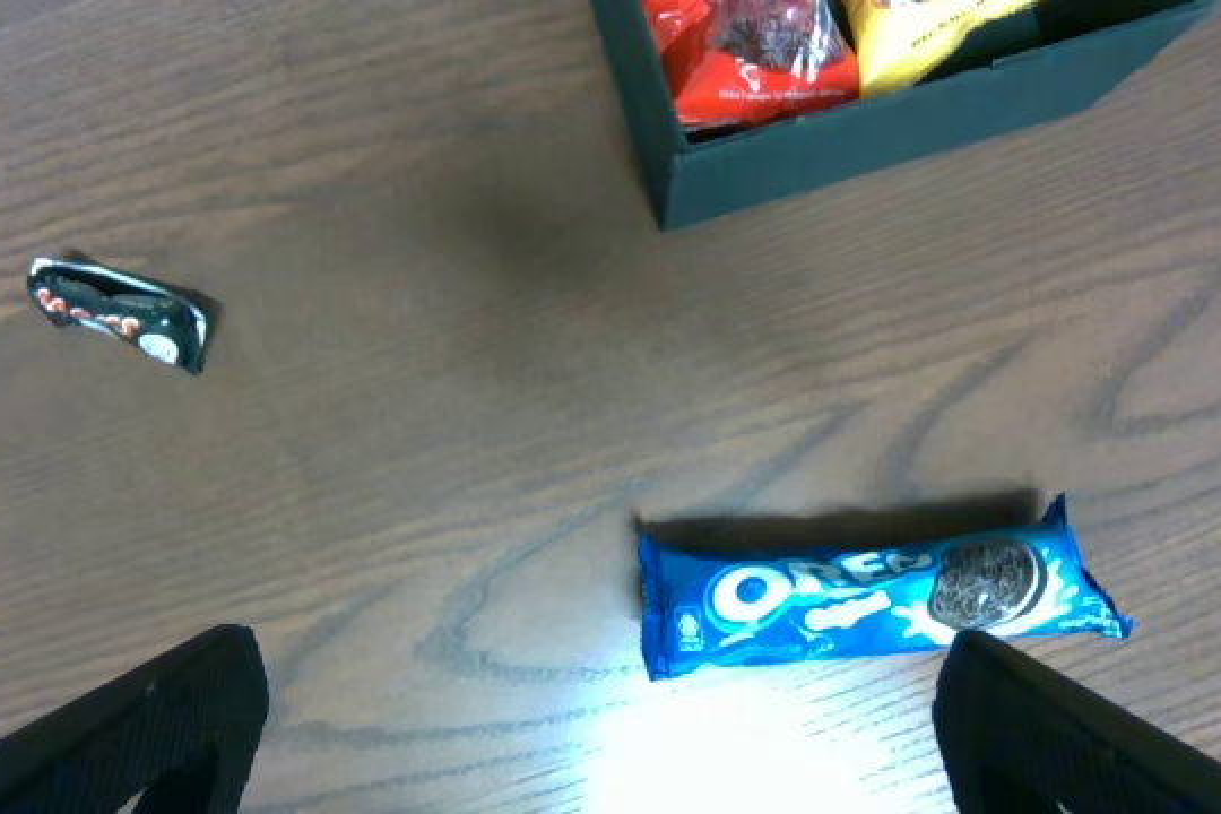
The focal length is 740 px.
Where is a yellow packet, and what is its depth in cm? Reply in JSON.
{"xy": [901, 48], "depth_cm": 28.7}
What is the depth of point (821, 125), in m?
0.260
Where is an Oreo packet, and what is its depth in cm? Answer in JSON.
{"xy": [810, 607], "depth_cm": 27.7}
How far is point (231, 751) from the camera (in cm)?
8.9
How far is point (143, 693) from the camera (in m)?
0.073
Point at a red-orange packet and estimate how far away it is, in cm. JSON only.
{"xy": [760, 66], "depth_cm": 28.2}
